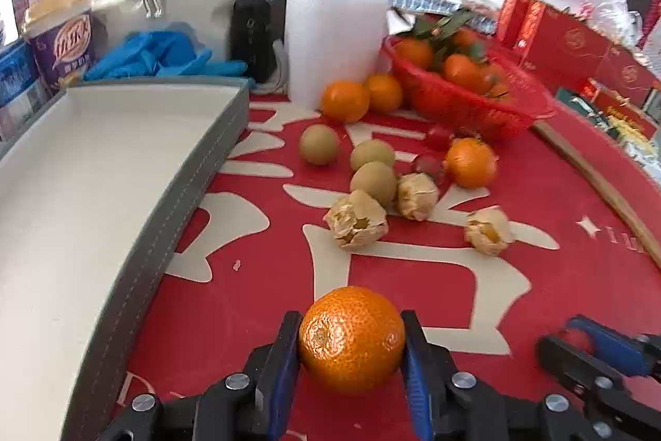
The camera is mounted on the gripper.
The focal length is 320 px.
If you crop this photo from the top edge downward, is the orange at (352, 339) the last of the two to be cut away, compared with the white paper roll?
(A) no
(B) yes
(B) yes
In a camera coordinate system whose z axis points into the scene, would the white paper roll sit at a higher z than the orange at (352, 339)?
(A) no
(B) yes
(B) yes
